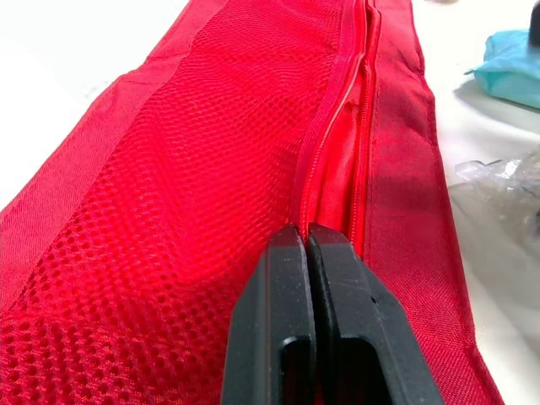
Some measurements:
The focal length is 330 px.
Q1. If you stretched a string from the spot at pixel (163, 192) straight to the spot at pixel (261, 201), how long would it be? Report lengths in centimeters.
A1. 3.8cm

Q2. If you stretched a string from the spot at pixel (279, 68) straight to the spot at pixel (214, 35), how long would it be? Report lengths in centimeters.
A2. 5.3cm

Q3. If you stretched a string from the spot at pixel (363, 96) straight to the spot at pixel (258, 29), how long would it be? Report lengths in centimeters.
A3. 7.5cm

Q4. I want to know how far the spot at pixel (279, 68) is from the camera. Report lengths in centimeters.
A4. 16.8cm

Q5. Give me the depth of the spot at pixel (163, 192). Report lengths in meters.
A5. 0.125m

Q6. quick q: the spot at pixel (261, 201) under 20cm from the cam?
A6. yes

